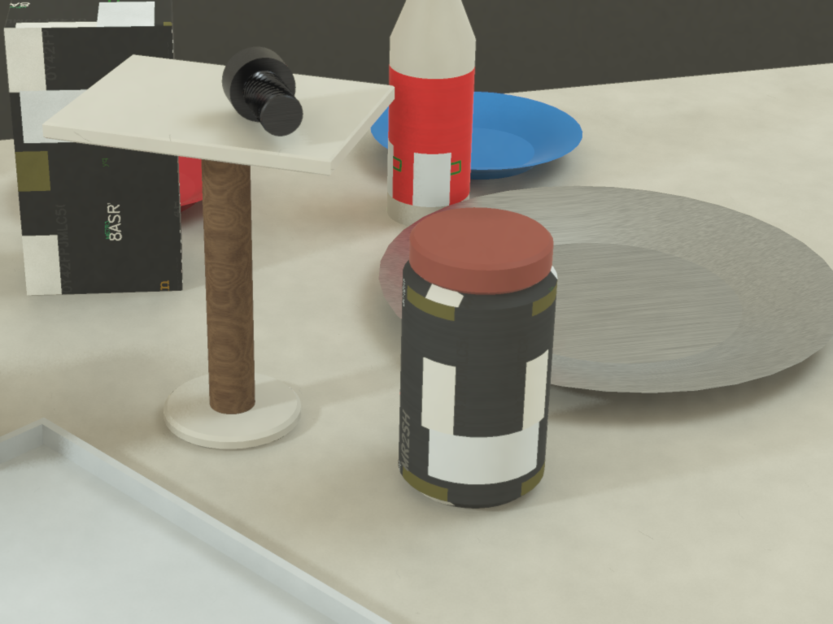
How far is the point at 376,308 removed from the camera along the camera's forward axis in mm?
1023

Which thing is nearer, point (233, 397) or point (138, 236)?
point (233, 397)

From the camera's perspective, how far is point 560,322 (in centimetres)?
100.4

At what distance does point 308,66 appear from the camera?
3.41m

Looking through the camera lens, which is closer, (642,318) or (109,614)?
(109,614)

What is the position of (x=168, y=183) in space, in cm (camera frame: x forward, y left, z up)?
(100.4, 14.1, 7.3)

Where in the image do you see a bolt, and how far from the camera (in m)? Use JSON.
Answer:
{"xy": [263, 90], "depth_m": 0.782}

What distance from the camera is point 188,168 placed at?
118.3cm

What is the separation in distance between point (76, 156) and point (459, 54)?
24.2 cm

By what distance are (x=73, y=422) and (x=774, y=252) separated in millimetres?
436

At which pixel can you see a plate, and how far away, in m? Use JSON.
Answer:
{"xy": [662, 288], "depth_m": 1.045}

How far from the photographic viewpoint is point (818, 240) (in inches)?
44.11

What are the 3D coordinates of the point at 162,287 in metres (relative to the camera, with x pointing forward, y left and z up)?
(1.033, 0.148, 0.014)

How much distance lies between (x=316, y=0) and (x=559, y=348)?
2.90 metres

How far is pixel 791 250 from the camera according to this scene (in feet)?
3.50

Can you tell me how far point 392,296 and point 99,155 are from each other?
0.18m

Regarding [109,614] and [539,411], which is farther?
[539,411]

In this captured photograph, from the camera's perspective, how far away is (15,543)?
2.627 feet

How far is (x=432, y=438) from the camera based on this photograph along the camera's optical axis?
2.698 feet
